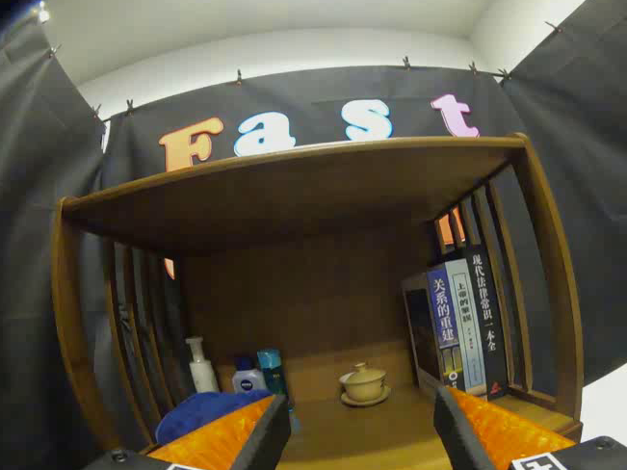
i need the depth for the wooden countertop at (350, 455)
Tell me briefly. The depth of the wooden countertop at (350, 455) is 30.3 centimeters.
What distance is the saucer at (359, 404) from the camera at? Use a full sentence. From the viewpoint of this photo, the saucer at (359, 404) is 46.8 centimeters away.
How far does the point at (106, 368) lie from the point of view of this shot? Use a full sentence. The range from the camera to the point at (106, 368) is 85.7 centimeters.
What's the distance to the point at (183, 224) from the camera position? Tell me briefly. The depth at the point at (183, 224) is 46.0 centimeters.
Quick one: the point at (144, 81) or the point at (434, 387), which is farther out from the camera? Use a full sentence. Out of the point at (434, 387) and the point at (144, 81), the one further from the camera is the point at (144, 81).
